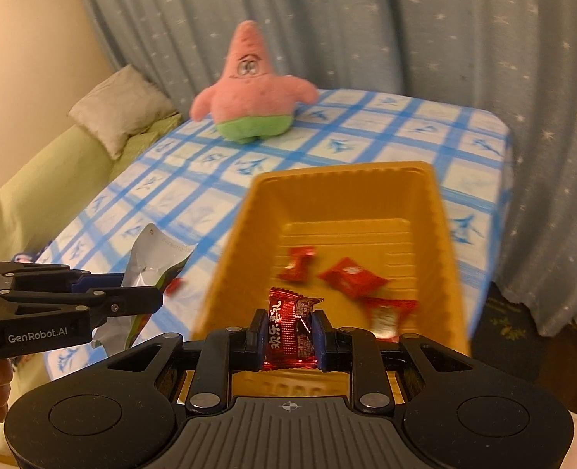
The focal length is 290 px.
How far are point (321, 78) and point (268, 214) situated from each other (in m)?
0.674

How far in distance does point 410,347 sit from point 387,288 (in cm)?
21.2

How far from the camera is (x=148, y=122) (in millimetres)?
1222

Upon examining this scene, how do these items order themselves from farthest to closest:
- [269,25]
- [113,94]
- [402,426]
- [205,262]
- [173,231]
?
[113,94] → [269,25] → [173,231] → [205,262] → [402,426]

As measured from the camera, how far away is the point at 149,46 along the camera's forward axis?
1.048 meters

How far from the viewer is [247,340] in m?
0.097

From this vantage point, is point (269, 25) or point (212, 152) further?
point (269, 25)

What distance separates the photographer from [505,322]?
0.834 metres

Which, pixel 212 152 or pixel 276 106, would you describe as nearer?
pixel 276 106

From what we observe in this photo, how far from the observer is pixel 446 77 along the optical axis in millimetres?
553

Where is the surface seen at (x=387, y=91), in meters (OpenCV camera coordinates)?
(0.240, -0.351, 0.619)

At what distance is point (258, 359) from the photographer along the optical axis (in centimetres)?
9.2

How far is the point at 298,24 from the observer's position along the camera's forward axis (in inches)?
26.89

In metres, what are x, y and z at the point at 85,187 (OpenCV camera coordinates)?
(-1.012, -0.247, 1.179)

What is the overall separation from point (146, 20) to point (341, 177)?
1.301m

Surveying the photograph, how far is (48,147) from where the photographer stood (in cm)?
106.4

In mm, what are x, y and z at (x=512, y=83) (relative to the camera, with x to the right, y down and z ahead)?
(479, -331, 420)

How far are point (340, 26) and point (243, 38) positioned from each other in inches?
11.15

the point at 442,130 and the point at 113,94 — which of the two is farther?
the point at 113,94

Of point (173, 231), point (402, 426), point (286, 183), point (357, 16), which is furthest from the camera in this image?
point (357, 16)

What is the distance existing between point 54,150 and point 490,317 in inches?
81.67

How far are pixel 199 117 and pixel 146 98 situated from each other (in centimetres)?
95.7

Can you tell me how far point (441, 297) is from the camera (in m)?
0.201
